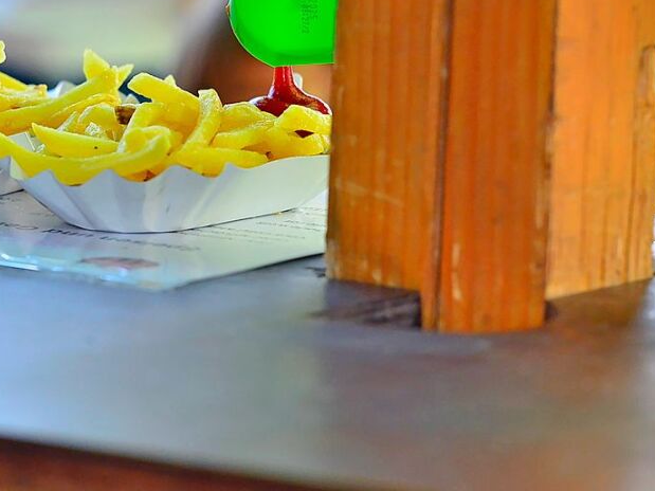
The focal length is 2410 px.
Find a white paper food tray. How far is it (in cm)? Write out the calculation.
Pixel: (177, 195)
Edges: (1, 169), (326, 185)
Apparent size = sqrt((326 - 1)^2 + (185 - 169)^2) = 325 px
Actual size ≈ 14.7 cm
Depth = focal length * actual size / apparent size = 2410 * 14.7 / 325 = 109.0 cm
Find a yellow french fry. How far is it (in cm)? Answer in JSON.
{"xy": [83, 165], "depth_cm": 106.2}
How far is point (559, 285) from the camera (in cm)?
99.5
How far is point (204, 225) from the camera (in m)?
1.11
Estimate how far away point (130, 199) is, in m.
1.07
